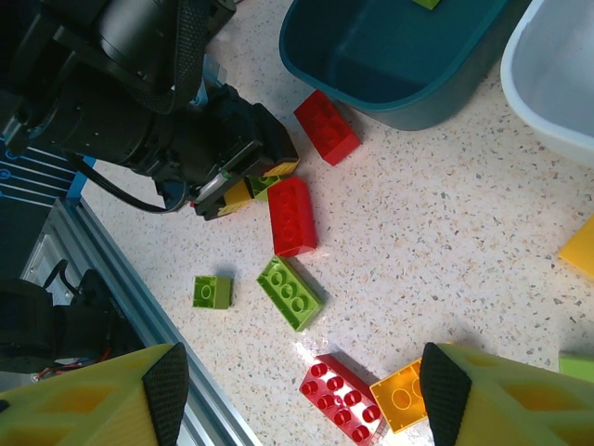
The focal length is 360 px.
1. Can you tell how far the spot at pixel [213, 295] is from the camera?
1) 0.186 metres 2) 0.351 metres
2
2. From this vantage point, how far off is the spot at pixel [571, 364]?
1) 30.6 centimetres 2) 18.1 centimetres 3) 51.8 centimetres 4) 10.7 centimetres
2
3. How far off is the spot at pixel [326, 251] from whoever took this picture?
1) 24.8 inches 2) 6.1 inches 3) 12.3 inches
3
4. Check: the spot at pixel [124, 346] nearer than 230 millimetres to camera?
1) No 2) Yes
1
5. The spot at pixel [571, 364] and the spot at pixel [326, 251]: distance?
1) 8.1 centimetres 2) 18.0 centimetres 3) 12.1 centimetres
2
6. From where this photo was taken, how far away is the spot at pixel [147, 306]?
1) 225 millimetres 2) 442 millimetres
2
